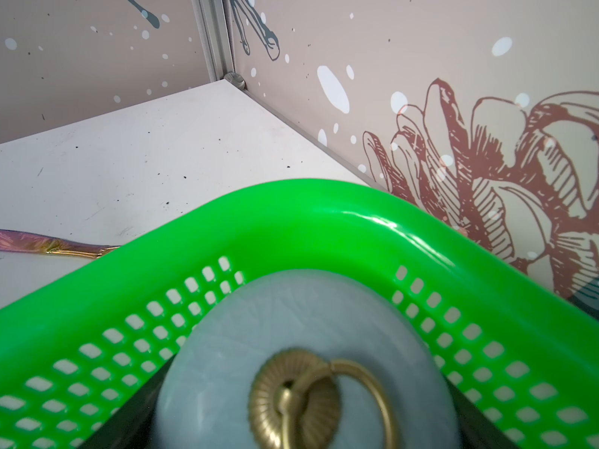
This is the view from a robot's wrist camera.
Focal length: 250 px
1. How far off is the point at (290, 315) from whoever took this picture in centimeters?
7.1 cm.
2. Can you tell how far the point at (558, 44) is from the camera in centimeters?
15.6 cm.
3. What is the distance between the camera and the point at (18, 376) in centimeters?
7.2 cm.
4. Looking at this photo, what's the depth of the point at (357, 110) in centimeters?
29.0 cm.
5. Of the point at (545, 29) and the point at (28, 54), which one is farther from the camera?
The point at (28, 54).
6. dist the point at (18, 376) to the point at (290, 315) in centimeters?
8.1 cm.
